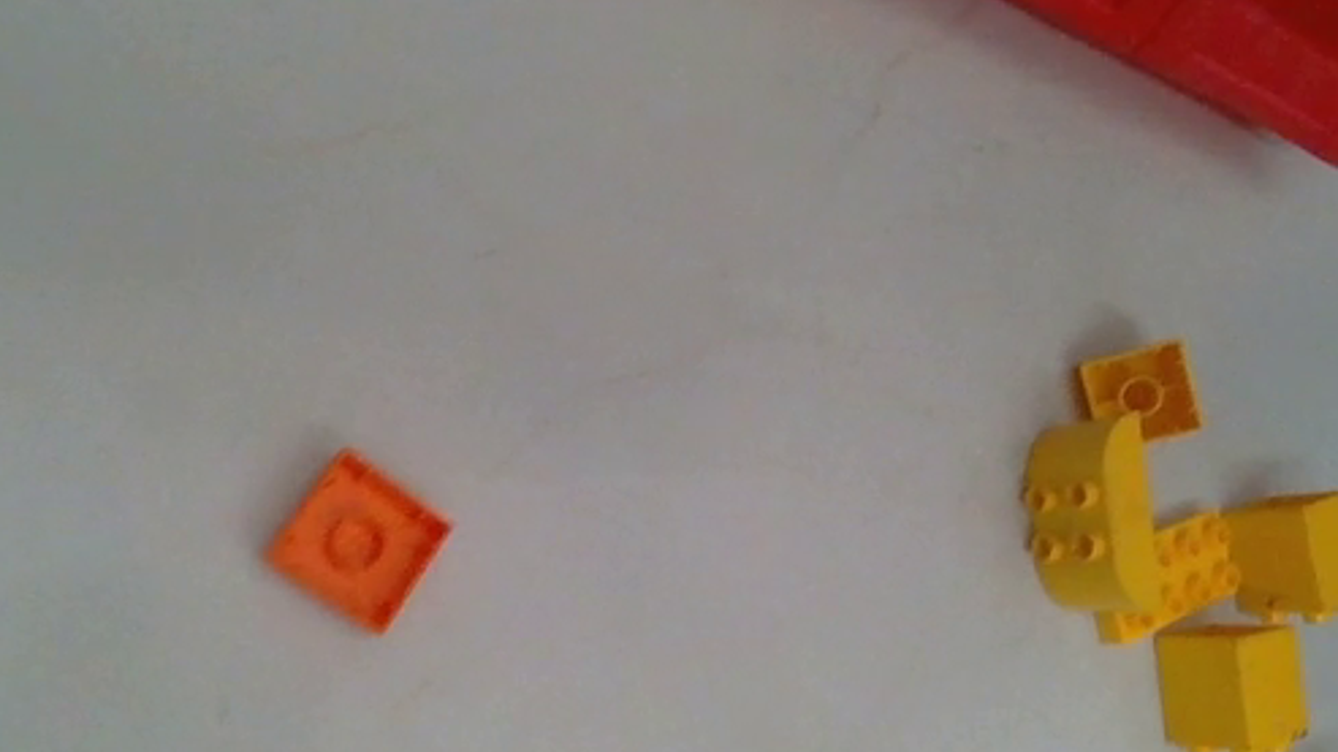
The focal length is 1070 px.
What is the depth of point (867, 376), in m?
0.33
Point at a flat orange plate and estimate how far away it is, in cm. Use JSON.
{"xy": [359, 538], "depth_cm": 24.9}
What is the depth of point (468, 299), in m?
0.27
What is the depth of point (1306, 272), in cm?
42.9
